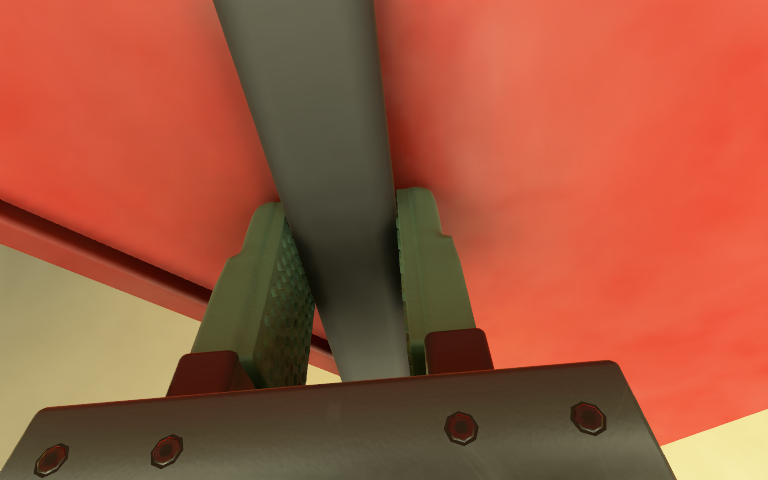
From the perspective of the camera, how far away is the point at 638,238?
0.442ft

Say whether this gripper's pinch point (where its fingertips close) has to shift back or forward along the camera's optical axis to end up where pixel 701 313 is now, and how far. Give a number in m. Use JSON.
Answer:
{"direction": "forward", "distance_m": 0.032}

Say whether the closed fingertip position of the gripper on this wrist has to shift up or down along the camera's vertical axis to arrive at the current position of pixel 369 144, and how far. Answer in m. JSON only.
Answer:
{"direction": "up", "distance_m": 0.022}

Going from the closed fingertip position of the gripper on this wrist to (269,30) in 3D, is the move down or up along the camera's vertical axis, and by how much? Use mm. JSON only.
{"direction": "up", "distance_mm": 39}

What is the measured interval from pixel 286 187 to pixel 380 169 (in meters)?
0.023

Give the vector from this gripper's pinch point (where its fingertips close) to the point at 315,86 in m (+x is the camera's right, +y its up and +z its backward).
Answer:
(-0.004, 0.031, 0.048)

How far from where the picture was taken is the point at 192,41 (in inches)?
3.60

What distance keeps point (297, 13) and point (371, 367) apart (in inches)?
4.62

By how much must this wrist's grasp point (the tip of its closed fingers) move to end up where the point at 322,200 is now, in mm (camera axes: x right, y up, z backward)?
(-5, 10, 30)

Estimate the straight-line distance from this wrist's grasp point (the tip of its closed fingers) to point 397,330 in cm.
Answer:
3.4

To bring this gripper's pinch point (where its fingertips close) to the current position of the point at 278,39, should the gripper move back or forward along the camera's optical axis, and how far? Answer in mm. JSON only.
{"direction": "back", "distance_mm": 54}

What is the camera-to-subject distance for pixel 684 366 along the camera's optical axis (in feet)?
0.619

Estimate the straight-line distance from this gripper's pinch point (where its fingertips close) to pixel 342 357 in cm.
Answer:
4.5

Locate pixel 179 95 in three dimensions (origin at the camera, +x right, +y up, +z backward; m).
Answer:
(-0.049, 0.034, -0.099)

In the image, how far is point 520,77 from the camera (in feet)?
0.324

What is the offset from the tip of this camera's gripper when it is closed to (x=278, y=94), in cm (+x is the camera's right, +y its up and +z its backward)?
(-1.1, 3.0, 4.7)

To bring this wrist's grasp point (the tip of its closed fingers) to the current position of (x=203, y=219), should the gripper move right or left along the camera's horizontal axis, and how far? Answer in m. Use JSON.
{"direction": "left", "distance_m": 0.044}

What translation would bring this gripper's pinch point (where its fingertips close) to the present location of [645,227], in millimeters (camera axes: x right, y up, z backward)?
(93, 5, -1)

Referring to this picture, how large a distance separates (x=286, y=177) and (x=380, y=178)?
0.022m

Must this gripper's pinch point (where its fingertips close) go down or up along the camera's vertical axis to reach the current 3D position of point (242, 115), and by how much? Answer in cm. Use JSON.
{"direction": "up", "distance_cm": 3.2}
